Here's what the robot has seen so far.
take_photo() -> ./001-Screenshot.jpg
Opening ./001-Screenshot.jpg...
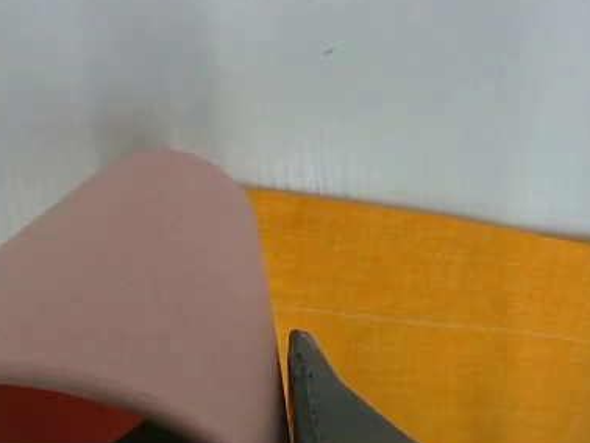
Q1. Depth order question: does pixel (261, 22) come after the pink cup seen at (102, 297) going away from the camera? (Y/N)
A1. Y

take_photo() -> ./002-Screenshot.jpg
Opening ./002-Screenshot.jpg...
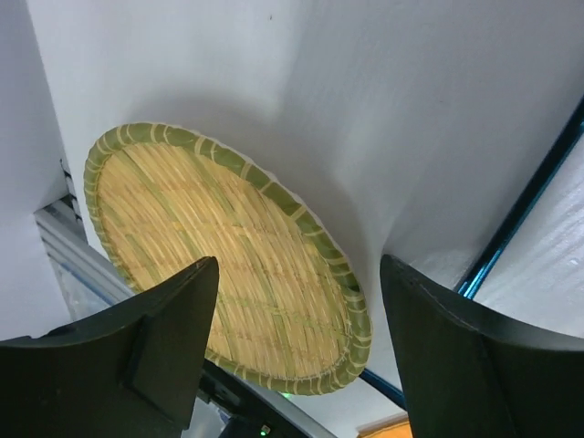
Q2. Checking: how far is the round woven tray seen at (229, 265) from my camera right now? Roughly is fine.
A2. I'd estimate 18 centimeters.

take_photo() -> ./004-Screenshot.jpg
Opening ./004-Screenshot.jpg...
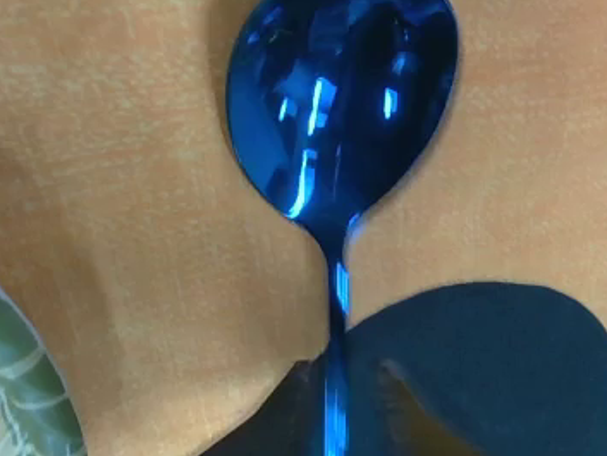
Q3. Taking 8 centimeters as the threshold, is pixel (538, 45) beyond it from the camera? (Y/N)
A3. Y

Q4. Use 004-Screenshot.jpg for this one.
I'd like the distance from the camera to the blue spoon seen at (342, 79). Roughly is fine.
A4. 11 centimeters.

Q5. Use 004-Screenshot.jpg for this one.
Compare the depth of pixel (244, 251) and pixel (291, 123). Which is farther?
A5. It's pixel (244, 251).

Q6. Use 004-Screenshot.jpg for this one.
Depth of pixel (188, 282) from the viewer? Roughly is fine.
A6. It's roughly 13 centimeters from the lens.

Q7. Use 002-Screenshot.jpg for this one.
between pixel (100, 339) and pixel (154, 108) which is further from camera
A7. It's pixel (154, 108).

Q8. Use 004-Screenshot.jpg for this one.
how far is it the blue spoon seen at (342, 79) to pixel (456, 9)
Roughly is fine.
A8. Somewhere around 3 centimeters.

